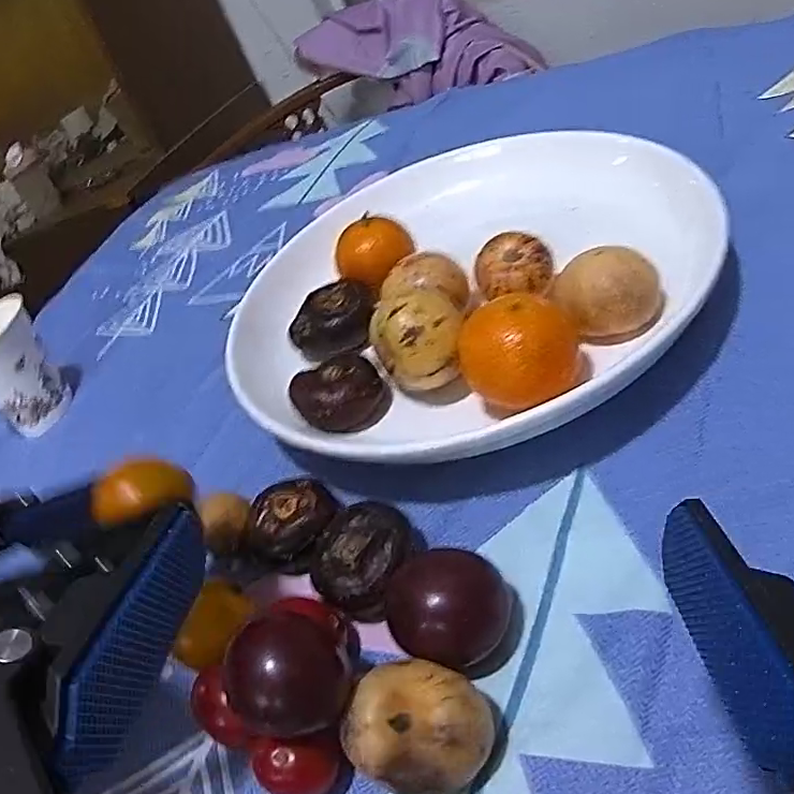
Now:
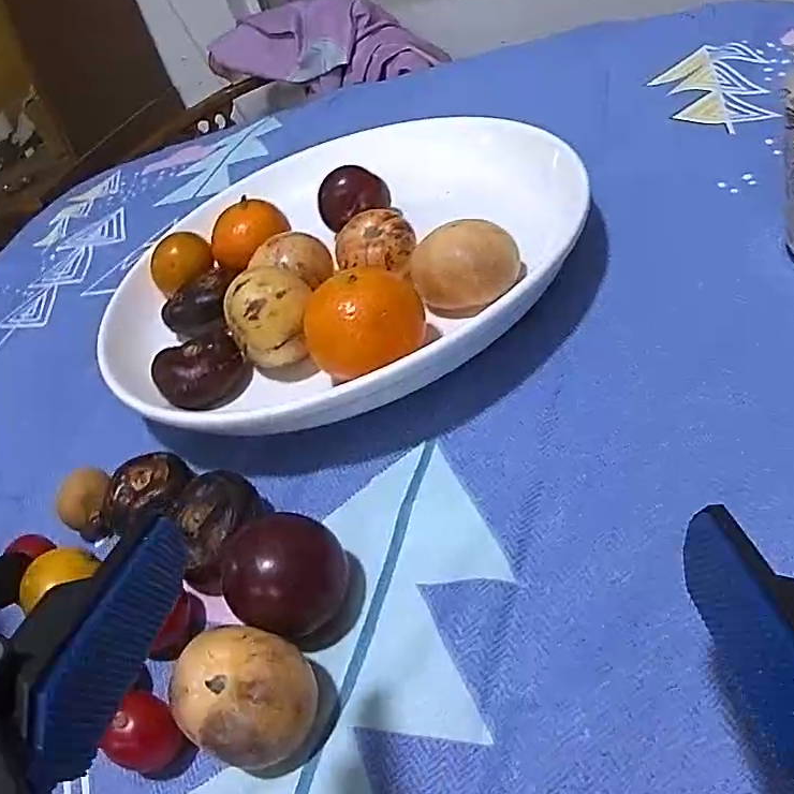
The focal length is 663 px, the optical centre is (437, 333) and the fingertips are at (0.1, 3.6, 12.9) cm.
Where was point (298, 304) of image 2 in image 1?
[453, 331]
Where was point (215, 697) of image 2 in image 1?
[398, 736]
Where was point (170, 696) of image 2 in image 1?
[345, 733]
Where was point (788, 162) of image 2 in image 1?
out of view
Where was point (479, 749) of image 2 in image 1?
[640, 772]
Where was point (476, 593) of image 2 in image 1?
[636, 624]
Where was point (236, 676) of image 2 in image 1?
[424, 717]
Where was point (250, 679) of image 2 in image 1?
[442, 722]
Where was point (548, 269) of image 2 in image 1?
[696, 301]
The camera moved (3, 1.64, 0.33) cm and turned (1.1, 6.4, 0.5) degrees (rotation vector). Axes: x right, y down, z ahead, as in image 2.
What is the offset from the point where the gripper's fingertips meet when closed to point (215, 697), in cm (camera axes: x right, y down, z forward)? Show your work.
Match in image 1: (398, 736)
Lens distortion: too large to triangulate
Depth ≈ 15.1 cm
Right of the camera ≈ -6.0 cm
Down from the camera ≈ 9.8 cm
From the fingertips = (right, down, depth) - fingertips = (-6.0, 9.8, 15.1) - (0.1, 3.6, 12.9) = (-6.1, 6.2, 2.2) cm
If I closed now, would that point be between the fingertips? no
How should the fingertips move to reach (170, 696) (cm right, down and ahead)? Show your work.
Match in image 1: (345, 733)
Lens distortion: too large to triangulate
Depth ≈ 15.9 cm
Right of the camera ≈ -7.7 cm
Down from the camera ≈ 10.5 cm
From the fingertips = (right, down, depth) - fingertips = (-7.7, 10.5, 15.9) - (0.1, 3.6, 12.9) = (-7.8, 6.9, 3.0) cm
If I closed now, would that point be between the fingertips? no
